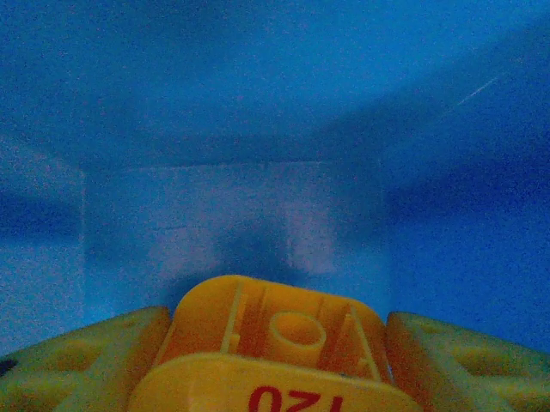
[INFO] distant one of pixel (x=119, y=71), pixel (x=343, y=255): pixel (x=343, y=255)
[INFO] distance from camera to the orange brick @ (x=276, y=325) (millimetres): 82
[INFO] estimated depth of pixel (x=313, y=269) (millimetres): 137
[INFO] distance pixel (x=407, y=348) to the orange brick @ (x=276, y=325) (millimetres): 31
